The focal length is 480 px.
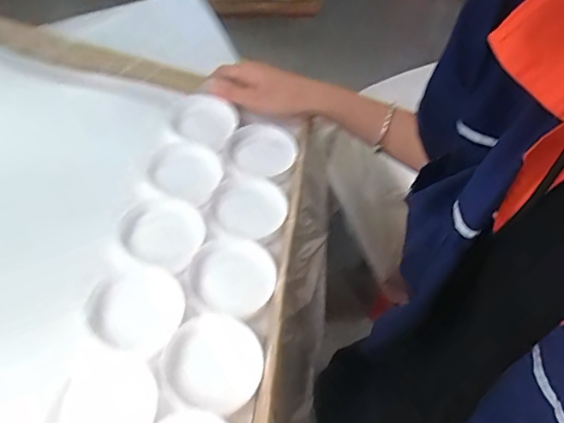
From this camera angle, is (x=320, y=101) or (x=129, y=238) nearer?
(x=129, y=238)

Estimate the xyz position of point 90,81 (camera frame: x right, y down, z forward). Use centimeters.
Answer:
(-22.7, -15.3, 56.5)

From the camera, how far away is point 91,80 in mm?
563

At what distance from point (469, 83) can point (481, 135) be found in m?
0.040

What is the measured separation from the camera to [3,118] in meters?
0.583

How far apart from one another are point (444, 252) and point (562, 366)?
0.109m

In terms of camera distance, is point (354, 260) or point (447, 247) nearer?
point (447, 247)

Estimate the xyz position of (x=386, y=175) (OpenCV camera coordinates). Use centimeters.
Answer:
(17.5, -6.1, 80.4)

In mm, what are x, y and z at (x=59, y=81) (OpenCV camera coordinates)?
(-261, -152, 561)

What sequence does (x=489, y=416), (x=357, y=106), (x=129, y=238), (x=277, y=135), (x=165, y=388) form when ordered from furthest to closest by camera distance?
(x=277, y=135), (x=357, y=106), (x=129, y=238), (x=165, y=388), (x=489, y=416)

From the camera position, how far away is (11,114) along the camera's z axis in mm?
580

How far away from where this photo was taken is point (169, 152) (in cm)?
50.4

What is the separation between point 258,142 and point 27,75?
0.275m

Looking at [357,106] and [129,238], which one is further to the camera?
[357,106]

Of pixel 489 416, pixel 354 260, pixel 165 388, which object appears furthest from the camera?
pixel 354 260

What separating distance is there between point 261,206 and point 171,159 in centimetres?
10.7

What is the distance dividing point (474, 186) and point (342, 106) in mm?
219

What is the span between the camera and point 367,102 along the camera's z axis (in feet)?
1.642

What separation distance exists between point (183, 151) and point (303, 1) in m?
1.844

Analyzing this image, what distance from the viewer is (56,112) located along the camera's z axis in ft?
1.959

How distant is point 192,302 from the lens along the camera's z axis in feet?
1.332

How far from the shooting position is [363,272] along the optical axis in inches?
46.98

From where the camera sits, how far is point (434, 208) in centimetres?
33.3
